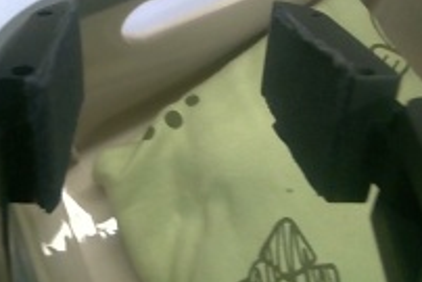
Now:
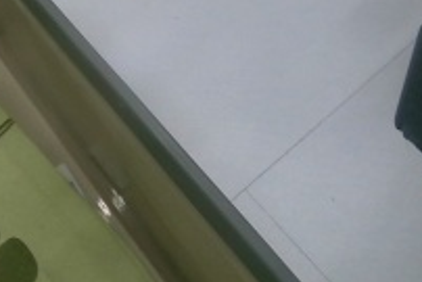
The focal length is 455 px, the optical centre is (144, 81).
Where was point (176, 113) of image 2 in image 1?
out of view
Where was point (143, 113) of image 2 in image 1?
out of view
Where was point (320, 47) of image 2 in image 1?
out of view
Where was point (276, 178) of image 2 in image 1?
out of view
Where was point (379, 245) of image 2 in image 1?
out of view
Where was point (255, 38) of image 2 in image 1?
out of view
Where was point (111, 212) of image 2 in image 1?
out of view
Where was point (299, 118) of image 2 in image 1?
out of view
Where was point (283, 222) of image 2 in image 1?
out of view
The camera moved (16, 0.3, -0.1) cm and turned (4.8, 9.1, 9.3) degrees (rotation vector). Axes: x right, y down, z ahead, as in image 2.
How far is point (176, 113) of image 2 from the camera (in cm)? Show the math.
Match in image 1: out of view, so can't triangulate
Estimated depth ≈ 23.5 cm
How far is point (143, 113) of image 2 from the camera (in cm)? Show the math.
Match in image 1: out of view, so can't triangulate
Estimated depth ≈ 13.5 cm
